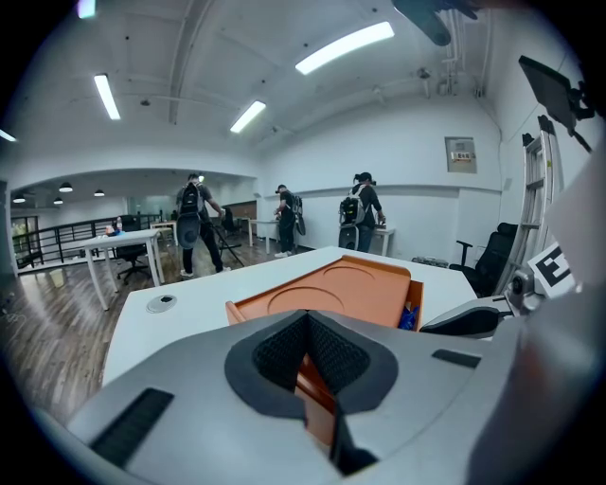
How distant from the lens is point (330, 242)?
308.4 cm

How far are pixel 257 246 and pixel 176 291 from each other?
3683 mm

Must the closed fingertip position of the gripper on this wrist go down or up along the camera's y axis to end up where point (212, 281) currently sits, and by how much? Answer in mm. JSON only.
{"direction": "down", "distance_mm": 53}

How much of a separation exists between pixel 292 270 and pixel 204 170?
168.63 inches

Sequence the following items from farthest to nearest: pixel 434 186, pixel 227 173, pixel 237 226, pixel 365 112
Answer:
pixel 237 226 → pixel 227 173 → pixel 365 112 → pixel 434 186

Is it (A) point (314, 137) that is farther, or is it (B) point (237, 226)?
(B) point (237, 226)

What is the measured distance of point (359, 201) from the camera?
65.04 inches

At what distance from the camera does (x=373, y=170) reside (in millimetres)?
2195

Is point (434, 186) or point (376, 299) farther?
point (434, 186)

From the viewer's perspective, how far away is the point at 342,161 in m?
2.54

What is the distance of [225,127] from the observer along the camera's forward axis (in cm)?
289.6

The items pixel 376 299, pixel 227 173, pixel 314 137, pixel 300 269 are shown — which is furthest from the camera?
pixel 227 173

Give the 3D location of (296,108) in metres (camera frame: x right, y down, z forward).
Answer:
(-0.186, -2.760, 2.371)

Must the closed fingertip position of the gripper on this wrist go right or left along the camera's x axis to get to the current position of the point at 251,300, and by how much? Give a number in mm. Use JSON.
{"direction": "left", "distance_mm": 69}

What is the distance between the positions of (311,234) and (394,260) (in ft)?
9.57

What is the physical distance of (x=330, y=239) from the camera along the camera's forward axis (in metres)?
3.07

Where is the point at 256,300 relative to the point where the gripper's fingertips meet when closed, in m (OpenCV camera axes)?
(-0.064, 0.015, 0.039)

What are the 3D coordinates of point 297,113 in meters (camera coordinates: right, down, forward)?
(-0.172, -2.755, 2.504)

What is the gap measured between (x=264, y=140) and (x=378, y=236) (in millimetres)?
3890

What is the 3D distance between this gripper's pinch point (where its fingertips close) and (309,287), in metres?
0.08

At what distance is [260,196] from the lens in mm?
4470

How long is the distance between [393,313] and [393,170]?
2.58 m

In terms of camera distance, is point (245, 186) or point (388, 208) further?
point (245, 186)

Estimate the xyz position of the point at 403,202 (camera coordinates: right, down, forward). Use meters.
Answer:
(1.591, -0.611, 2.019)

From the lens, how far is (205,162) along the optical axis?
3.10 meters

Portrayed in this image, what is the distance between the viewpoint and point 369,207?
68.17 inches

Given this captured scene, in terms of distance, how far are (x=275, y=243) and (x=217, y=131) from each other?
3.64 m
